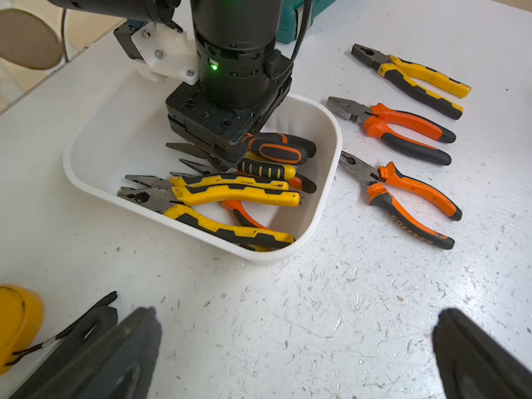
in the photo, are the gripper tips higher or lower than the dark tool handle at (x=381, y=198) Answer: lower
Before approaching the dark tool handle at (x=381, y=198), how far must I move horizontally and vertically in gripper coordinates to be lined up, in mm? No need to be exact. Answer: 86 millimetres to the right, then 84 millimetres down
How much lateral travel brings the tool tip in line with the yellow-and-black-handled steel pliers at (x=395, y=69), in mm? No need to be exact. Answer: 135 millimetres to the right
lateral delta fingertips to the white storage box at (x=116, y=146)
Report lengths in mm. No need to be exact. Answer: 205 millimetres to the left
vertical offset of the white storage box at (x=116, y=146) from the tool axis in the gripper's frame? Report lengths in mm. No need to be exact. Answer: 49 millimetres down
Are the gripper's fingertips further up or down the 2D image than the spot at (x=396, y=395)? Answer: up
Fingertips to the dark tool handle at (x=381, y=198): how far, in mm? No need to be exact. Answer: 223 millimetres
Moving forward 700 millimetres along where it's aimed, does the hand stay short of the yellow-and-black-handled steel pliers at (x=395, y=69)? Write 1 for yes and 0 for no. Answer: 0
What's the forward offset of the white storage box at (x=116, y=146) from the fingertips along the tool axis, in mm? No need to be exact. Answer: 234 millimetres
